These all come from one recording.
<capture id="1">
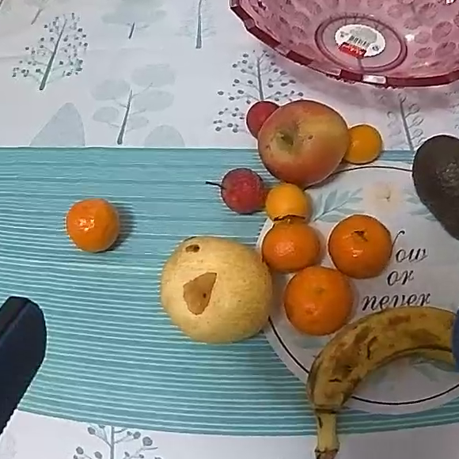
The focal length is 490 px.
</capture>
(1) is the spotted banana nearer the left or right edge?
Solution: Right
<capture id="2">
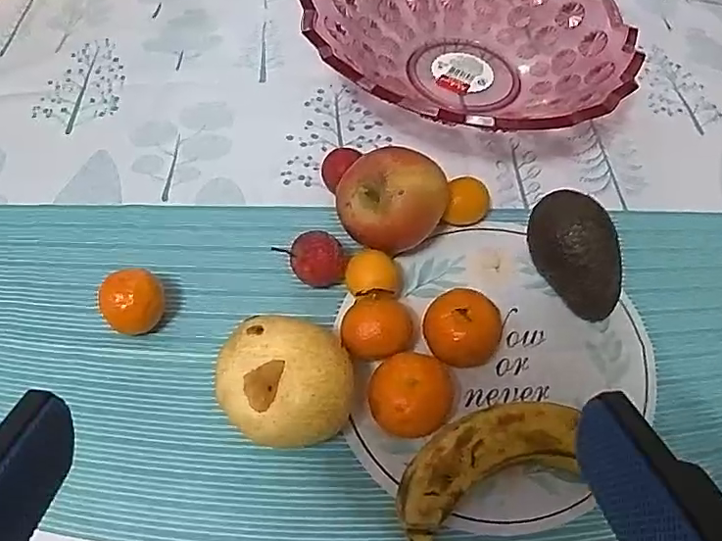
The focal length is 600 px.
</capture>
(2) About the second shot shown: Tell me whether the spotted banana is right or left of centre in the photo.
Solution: Right
